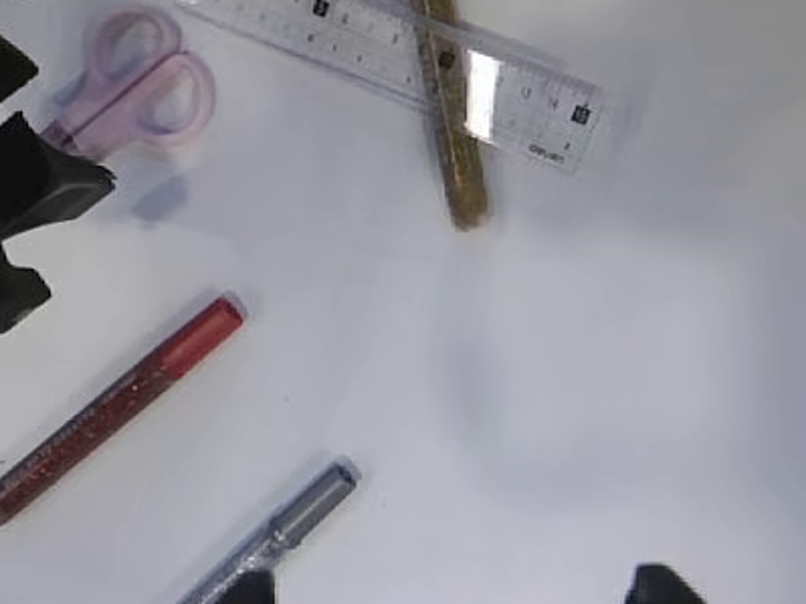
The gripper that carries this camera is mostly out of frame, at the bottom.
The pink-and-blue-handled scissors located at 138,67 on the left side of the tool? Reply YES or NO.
YES.
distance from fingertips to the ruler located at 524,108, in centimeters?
24 centimeters.
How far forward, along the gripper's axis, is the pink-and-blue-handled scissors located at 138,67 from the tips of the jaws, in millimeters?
280 millimeters.
